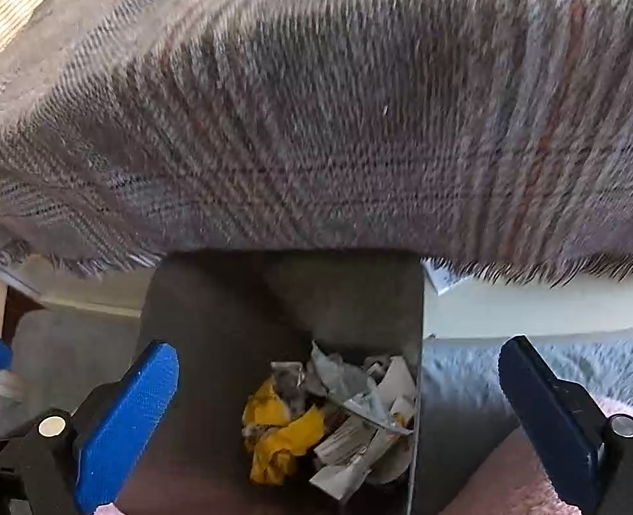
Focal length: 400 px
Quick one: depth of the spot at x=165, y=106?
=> ~127 mm
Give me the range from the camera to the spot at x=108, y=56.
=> ~133 mm
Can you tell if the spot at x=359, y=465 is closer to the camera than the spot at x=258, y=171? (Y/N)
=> N
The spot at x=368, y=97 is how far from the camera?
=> ~111 mm
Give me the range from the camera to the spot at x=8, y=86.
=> ~213 mm
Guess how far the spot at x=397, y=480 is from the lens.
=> ~329 mm
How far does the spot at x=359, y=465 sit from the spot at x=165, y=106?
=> ~313 mm
